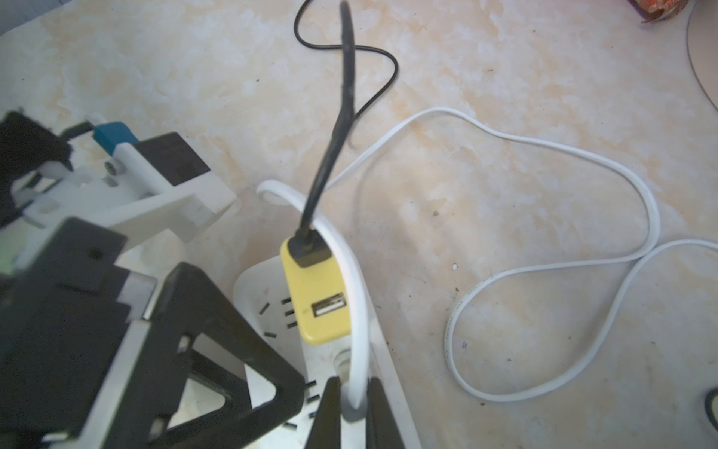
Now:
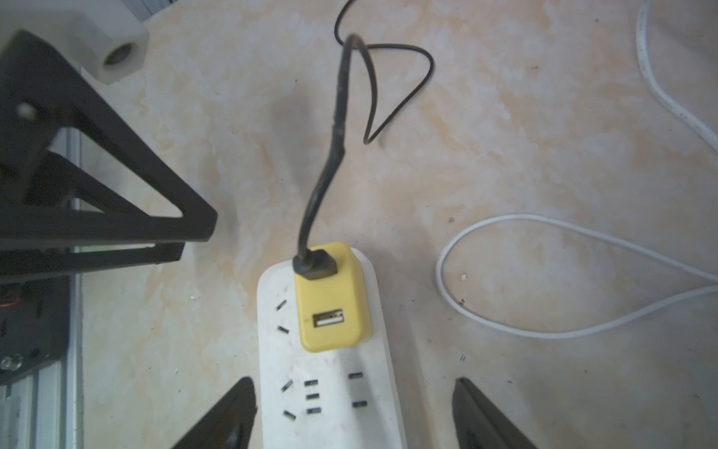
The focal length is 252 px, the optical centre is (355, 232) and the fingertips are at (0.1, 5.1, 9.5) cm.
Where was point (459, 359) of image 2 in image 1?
[461, 347]
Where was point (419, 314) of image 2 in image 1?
[417, 309]
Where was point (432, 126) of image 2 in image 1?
[405, 125]
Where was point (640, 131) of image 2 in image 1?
[580, 124]
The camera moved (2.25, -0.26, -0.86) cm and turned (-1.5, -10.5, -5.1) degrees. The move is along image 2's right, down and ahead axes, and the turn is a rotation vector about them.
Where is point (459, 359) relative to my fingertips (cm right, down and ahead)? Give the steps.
Same point in image 1: (461, 347)
Lens distortion: small
Without the rotation = (461, 347) rotated by (1.5, 10.5, 5.1) degrees = (507, 362)
Disparity in x = 507 - 459 = 48 px
Pixels from centre = 507 - 355 = 152 px
Depth = (focal length * move right - pixels from centre * move ahead) / disparity = (252 * 2.25 - 152 * (-0.86)) / 48 = (567 - (-130.72)) / 48 = 697.72 / 48 = 14.5 cm
Right of the camera ≈ 6.0 cm
Down from the camera ≈ 6.9 cm
From the fingertips = (right, down, depth) - fingertips = (6.0, 6.9, 14.5) - (0.1, 5.1, 9.5) = (5.9, 1.8, 5.0) cm
Would closing now pinch that exact spot? no
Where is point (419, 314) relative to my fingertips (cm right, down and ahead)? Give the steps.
Same point in image 1: (417, 309)
Lens distortion: small
Without the rotation = (417, 309) rotated by (1.5, 10.5, 5.1) degrees = (461, 314)
Disparity in x = 461 - 419 = 42 px
Pixels from centre = 461 - 355 = 106 px
Depth = (focal length * move right - pixels from centre * move ahead) / disparity = (252 * 2.25 - 106 * (-0.86)) / 42 = (567 - (-91.16)) / 42 = 658.16 / 42 = 15.7 cm
Right of the camera ≈ 4.0 cm
Down from the camera ≈ 4.8 cm
From the fingertips = (right, down, depth) - fingertips = (4.0, 4.8, 15.7) - (0.1, 5.1, 9.5) = (3.9, -0.3, 6.2) cm
Would closing now pinch that exact spot? no
